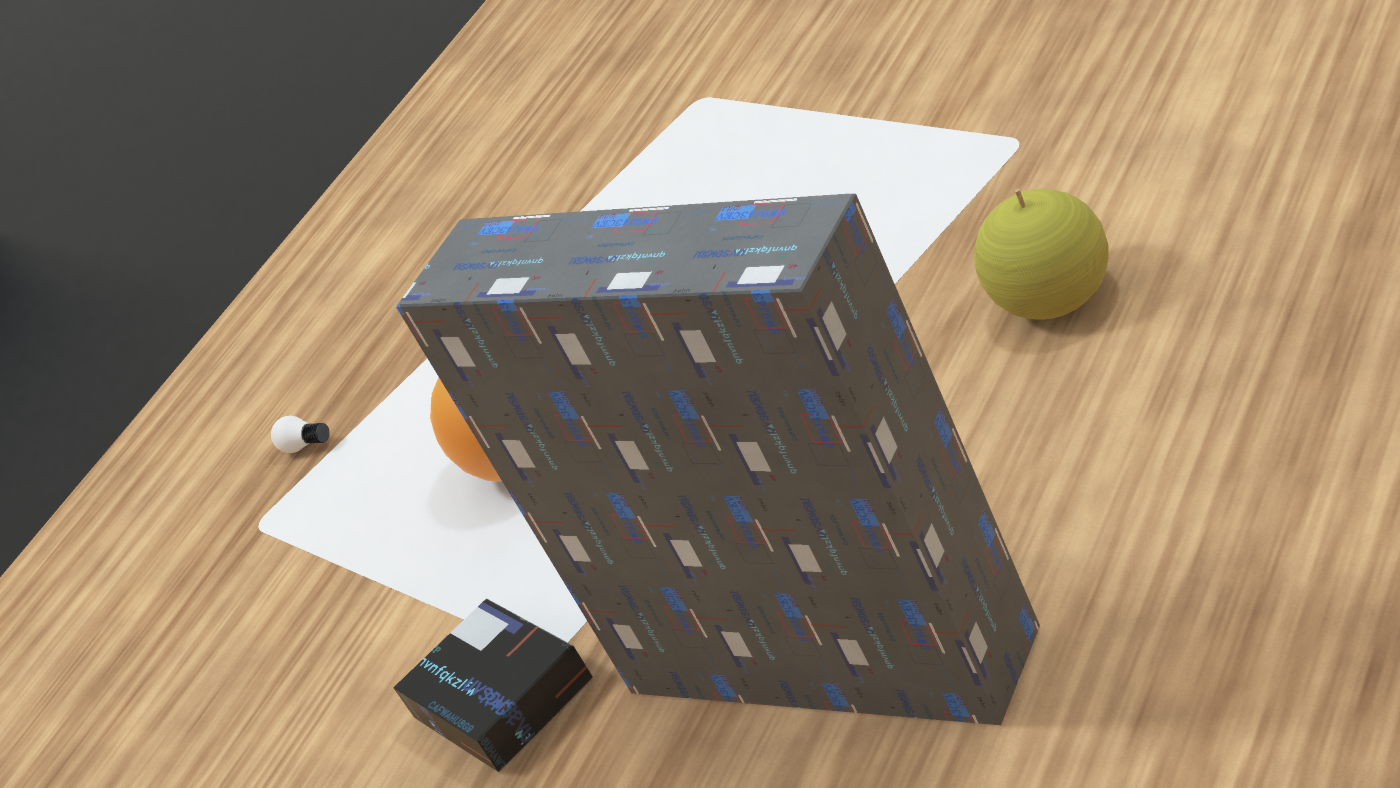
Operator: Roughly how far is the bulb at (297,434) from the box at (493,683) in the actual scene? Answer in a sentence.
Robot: The actual distance between the bulb at (297,434) and the box at (493,683) is close to 0.31 m.
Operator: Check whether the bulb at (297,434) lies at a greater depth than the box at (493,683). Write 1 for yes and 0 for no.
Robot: 1
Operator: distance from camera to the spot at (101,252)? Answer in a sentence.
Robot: The spot at (101,252) is at a depth of 3.45 m.
